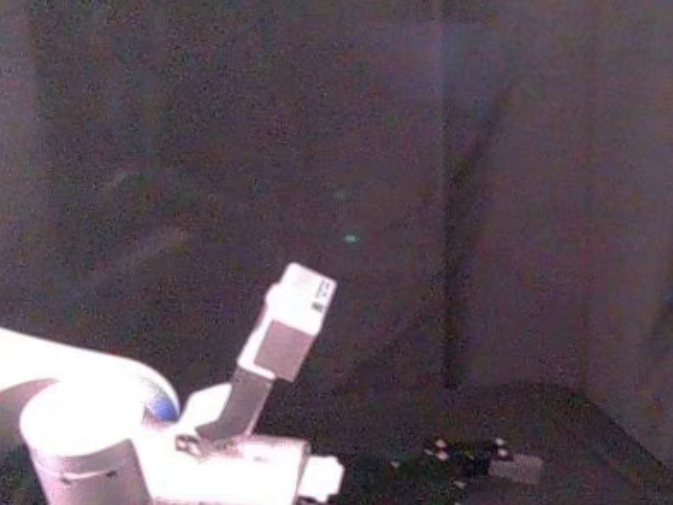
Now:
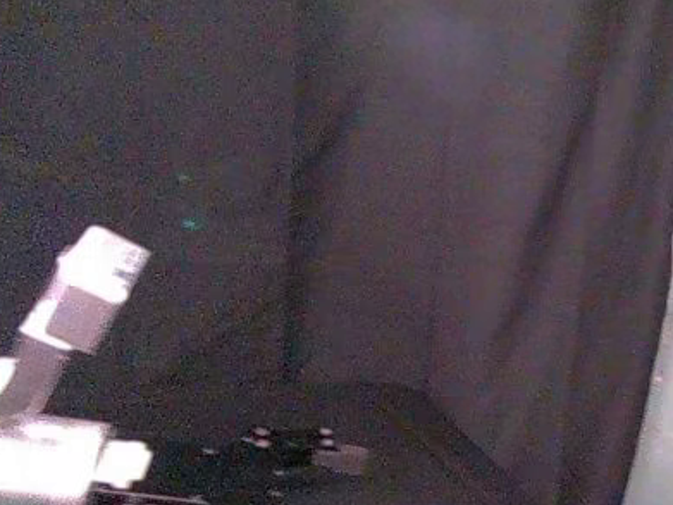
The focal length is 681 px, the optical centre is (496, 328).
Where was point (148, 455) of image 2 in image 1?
[342, 470]
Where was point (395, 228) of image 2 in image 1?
[545, 228]
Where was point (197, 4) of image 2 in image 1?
[349, 33]
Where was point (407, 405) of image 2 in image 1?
[566, 404]
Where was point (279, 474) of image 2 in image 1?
[460, 485]
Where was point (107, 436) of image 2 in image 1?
[306, 453]
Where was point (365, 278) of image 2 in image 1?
[519, 280]
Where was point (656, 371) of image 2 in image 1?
out of view
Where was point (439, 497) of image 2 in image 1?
[608, 498]
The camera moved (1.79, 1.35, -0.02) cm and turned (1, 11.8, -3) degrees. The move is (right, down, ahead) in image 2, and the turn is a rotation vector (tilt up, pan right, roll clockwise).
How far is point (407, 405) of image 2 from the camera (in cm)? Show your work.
In image 1: (566, 404)
Lens distortion: small
With the camera's turn undone = (566, 404) rotated by (-1, -11.8, 3) degrees = (421, 416)
Shift in x = 421 − 407 = 14 px
Pixels from centre = 421 − 496 = -75 px
Depth = (focal length × move right − pixels from centre × move ahead) / shift = (681 × 1.79 − (-75) × (-0.02)) / 14 = (1218.99 − 1.5) / 14 = 1217.49 / 14 = 87.0 cm
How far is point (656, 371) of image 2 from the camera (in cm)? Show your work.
In image 1: out of view, so can't triangulate
Estimated depth ≈ 92.8 cm
